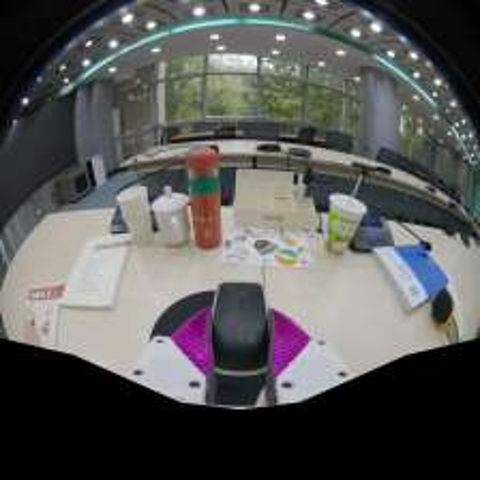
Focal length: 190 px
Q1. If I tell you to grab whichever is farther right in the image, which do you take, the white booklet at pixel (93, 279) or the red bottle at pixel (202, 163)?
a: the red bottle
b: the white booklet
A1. a

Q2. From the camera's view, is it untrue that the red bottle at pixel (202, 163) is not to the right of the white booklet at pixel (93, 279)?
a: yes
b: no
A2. a

